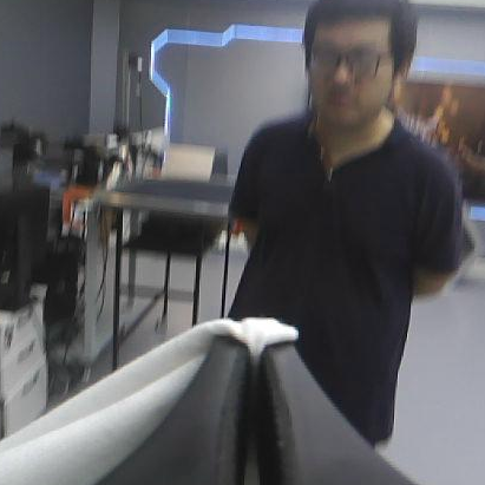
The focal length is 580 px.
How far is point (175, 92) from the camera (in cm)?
531.7
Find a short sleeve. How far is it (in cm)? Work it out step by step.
Position in the image: (440, 210)
Edge pixels: (436, 270), (444, 158)
Span in pixels = sqrt((444 - 436)**2 + (270 - 158)**2) = 112 px
Real span ~ 19.0 cm
Depth = focal length * real span / span in pixels = 580 * 19.0 / 112 = 98.4 cm
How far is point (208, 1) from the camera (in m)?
5.22
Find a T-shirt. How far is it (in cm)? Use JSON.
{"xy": [343, 240], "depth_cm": 100.9}
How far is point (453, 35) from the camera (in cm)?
503.6
